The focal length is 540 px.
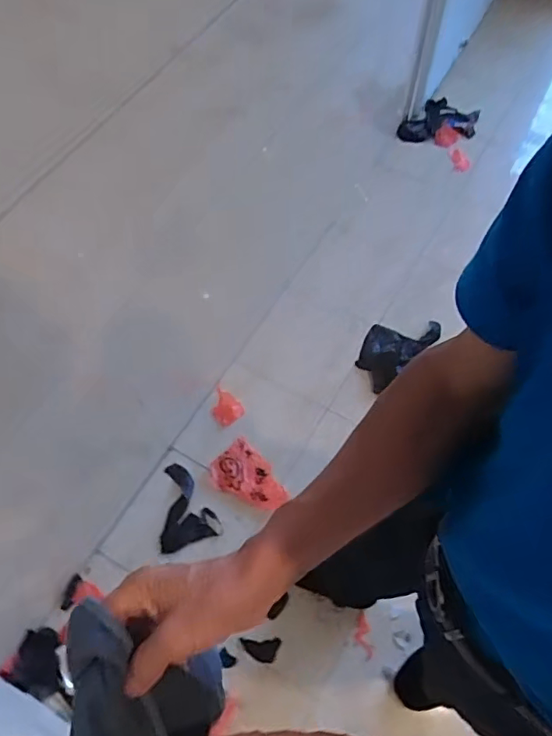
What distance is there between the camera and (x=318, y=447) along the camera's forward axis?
1.383 meters

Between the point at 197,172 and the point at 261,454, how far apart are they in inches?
30.92

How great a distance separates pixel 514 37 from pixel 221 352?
142.6 cm

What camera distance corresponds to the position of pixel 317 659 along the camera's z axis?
3.788ft

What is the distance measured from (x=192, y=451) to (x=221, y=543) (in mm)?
244

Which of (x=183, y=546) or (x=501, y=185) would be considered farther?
(x=501, y=185)

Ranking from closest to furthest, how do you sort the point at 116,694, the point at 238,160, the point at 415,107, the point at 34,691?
the point at 116,694, the point at 34,691, the point at 238,160, the point at 415,107

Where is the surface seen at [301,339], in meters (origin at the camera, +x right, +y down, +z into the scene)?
(0.072, -0.080, 1.537)

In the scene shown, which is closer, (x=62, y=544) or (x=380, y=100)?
(x=62, y=544)

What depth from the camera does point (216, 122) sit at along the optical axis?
4.613 ft

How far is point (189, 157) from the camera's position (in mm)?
1455

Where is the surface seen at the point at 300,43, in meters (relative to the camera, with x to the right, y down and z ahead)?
(0.062, -0.823, 1.380)

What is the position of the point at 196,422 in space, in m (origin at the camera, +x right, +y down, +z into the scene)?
(-0.214, 0.147, 1.454)

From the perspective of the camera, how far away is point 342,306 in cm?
155.8

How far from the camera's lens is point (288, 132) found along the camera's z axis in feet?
5.152

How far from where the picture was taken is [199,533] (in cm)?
133.3

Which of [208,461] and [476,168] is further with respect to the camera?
[476,168]

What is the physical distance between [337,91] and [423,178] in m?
0.364

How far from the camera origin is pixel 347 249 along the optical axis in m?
1.630

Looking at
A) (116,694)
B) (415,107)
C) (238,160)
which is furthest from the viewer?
(415,107)

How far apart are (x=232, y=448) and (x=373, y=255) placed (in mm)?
711

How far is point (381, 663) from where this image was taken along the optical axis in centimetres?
115.3

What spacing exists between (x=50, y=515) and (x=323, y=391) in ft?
2.390
